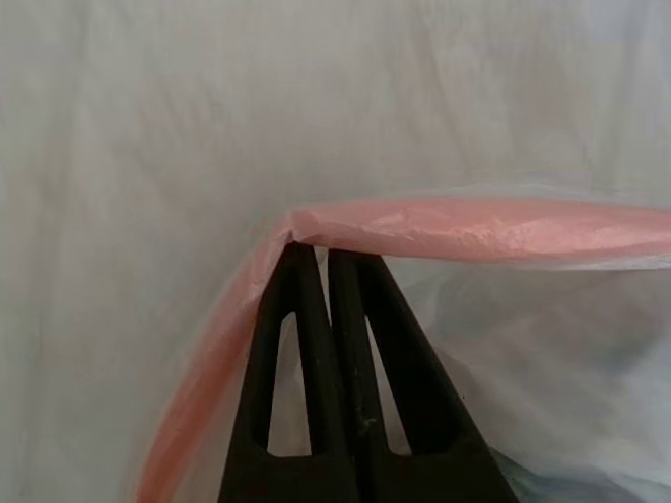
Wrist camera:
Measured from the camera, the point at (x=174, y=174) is 364 millimeters away.
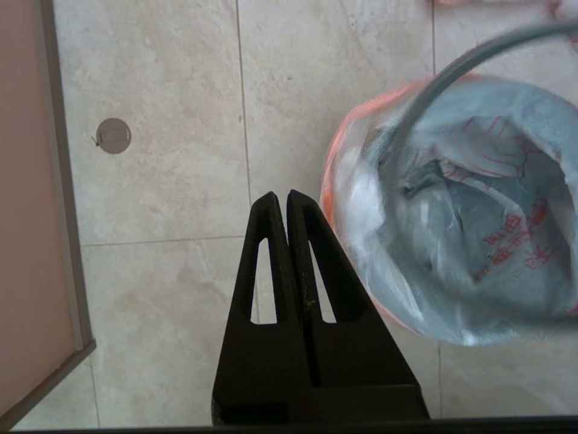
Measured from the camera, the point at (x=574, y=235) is 365 millimeters away.
